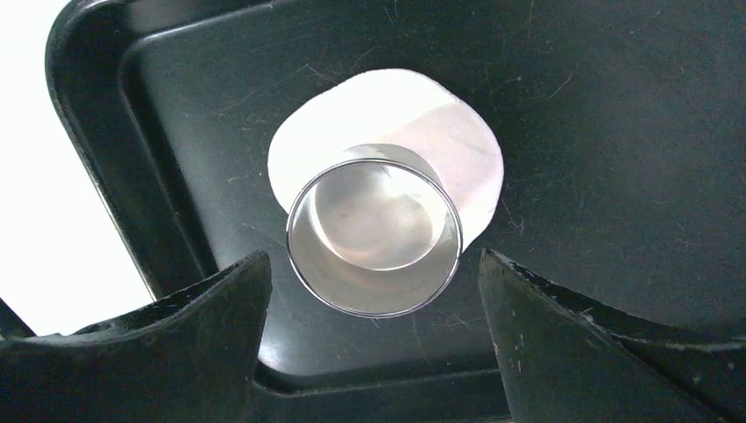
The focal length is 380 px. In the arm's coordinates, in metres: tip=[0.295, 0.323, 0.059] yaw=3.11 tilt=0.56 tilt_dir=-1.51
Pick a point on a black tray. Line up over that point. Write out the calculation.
Black tray: at (608, 175)
Where the gripper would land: (379, 223)
Error right in the picture ~ 0.106 m
Error up in the picture ~ 0.024 m
Picture right, in the arm's axes = (cos(yaw), sin(yaw)) = (cos(3.11), sin(3.11)) = (-1.000, 0.032)
Picture up, in the arm's axes = (-sin(yaw), cos(yaw)) = (-0.032, -1.000)
Move = error right * picture right + error up * picture up = 0.106 * (-1.000, 0.032) + 0.024 * (-0.032, -1.000) = (-0.107, -0.021) m
New position = tip + move = (0.295, 0.323) + (-0.107, -0.021) = (0.188, 0.302) m
Length of the move = sqrt((-0.107)**2 + (-0.021)**2) = 0.109 m
Already lined up (within 0.02 m)? 0.109 >= 0.02, so no
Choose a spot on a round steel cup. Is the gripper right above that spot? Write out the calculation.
Round steel cup: at (373, 237)
Where the gripper would land: (379, 223)
Error right in the picture ~ -0.004 m
Error up in the picture ~ -0.007 m
Picture right, in the arm's axes = (cos(yaw), sin(yaw)) = (cos(3.11), sin(3.11)) = (-1.000, 0.032)
Picture up, in the arm's axes = (-sin(yaw), cos(yaw)) = (-0.032, -1.000)
Move = error right * picture right + error up * picture up = -0.004 * (-1.000, 0.032) + (-0.007) * (-0.032, -1.000) = (0.004, 0.007) m
New position = tip + move = (0.295, 0.323) + (0.004, 0.007) = (0.299, 0.330) m
Length of the move = sqrt(0.004**2 + 0.007**2) = 0.008 m
Lined up (within 0.02 m)? 0.008 < 0.02, so yes
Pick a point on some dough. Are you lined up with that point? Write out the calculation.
Dough: at (462, 145)
Where the gripper would land: (379, 223)
Error right in the picture ~ 0.037 m
Error up in the picture ~ 0.038 m
Picture right, in the arm's axes = (cos(yaw), sin(yaw)) = (cos(3.11), sin(3.11)) = (-1.000, 0.032)
Picture up, in the arm's axes = (-sin(yaw), cos(yaw)) = (-0.032, -1.000)
Move = error right * picture right + error up * picture up = 0.037 * (-1.000, 0.032) + 0.038 * (-0.032, -1.000) = (-0.038, -0.037) m
New position = tip + move = (0.295, 0.323) + (-0.038, -0.037) = (0.257, 0.286) m
Length of the move = sqrt((-0.038)**2 + (-0.037)**2) = 0.053 m
Lined up (within 0.02 m)? 0.053 >= 0.02, so no
